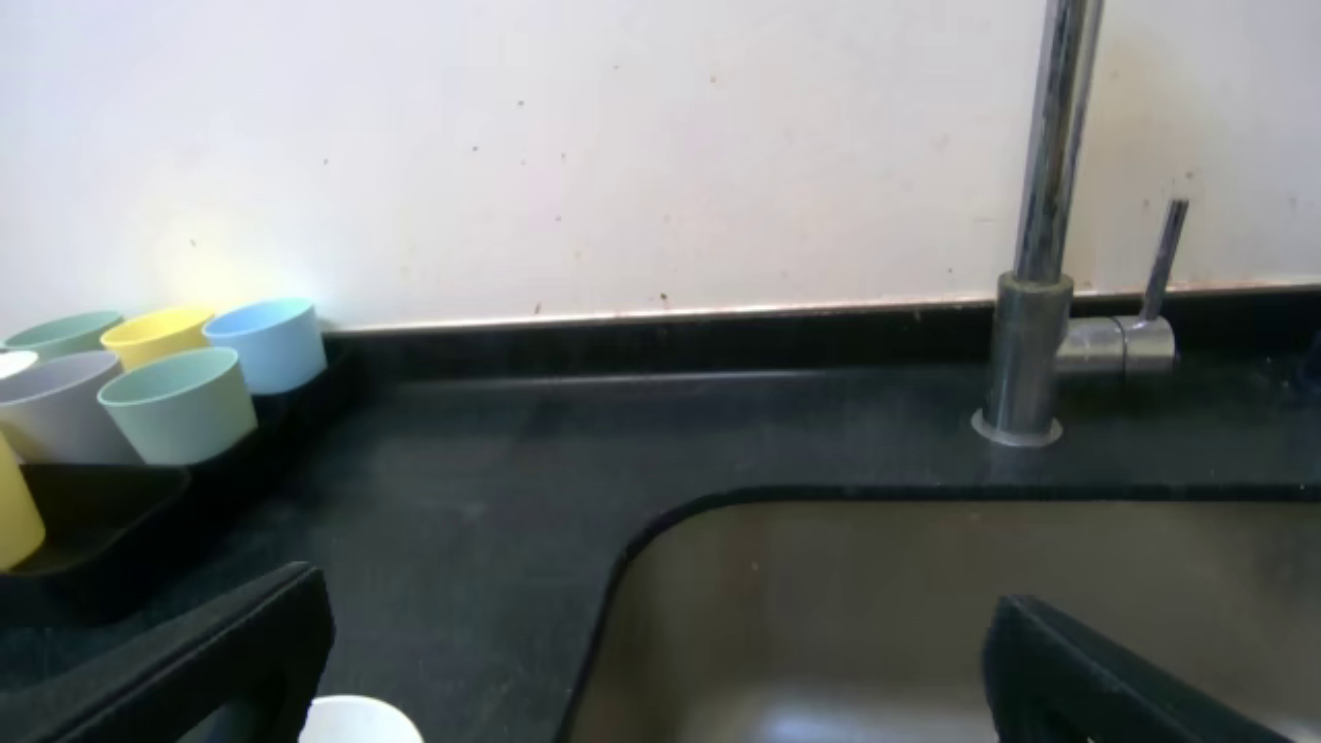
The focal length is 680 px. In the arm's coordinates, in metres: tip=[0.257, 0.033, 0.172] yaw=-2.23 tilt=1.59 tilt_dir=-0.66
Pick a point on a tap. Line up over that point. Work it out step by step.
Tap: at (1047, 347)
Where the gripper would land: below the image
Gap right in the image ~ 0.195 m
Gap up in the image ~ 0.267 m
Image right, in the arm's axes = (cos(yaw), sin(yaw)) = (cos(-2.23), sin(-2.23)) = (-0.612, -0.790)
Image up, in the arm's axes = (-sin(yaw), cos(yaw)) = (0.790, -0.612)
Move = gap right * image right + gap up * image up = 0.195 * (-0.612, -0.790) + 0.267 * (0.790, -0.612) = (0.092, -0.317) m
New position = tip + move = (0.257, 0.033) + (0.092, -0.317) = (0.349, -0.284) m
Distance to move = sqrt(0.092**2 + (-0.317)**2) = 0.330 m
Lined up before the move (within 0.02 m)? 0.330 >= 0.02, so no
